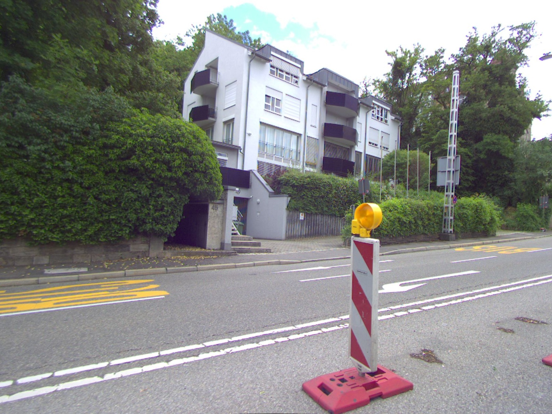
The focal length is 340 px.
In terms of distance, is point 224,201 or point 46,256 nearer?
point 46,256

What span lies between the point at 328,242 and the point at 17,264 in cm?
1203

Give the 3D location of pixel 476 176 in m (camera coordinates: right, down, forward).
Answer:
(22.17, -3.30, 37.66)

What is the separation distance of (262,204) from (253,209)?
1.02 meters

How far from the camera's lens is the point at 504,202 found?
3471 cm

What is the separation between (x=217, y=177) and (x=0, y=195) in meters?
5.48

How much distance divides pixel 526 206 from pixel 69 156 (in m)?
34.2

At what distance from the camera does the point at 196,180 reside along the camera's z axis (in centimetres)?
1024

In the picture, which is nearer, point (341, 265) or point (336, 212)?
point (341, 265)

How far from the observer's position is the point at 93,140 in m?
8.96

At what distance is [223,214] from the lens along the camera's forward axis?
12.2 m

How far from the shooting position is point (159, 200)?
9.99m

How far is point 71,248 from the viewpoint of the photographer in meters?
9.32

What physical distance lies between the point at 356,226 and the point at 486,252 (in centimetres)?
514

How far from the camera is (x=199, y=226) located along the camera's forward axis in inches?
483

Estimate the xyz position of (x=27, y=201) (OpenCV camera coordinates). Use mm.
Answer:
(-6179, -123, 8452)

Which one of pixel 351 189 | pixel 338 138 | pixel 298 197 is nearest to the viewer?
pixel 298 197

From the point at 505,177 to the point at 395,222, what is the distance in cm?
2527

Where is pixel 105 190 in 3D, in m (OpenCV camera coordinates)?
(-4.66, -0.42, 9.27)

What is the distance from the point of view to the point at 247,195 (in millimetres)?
23204

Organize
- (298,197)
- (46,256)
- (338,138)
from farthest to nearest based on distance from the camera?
(338,138) → (298,197) → (46,256)

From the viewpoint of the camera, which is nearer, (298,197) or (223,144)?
(298,197)

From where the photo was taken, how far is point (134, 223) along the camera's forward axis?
9.94 m
